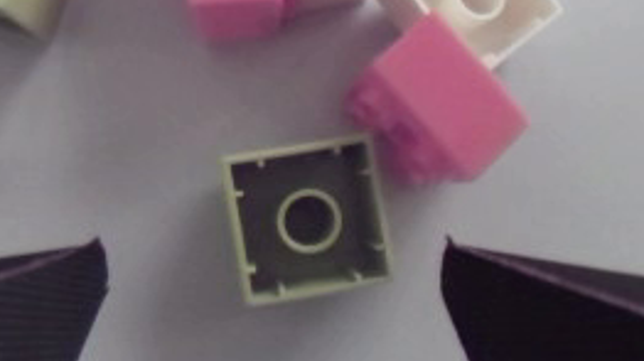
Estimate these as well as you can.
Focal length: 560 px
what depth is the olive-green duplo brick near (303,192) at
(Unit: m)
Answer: 0.114 m
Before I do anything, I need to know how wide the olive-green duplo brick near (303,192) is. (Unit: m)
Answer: 0.032 m
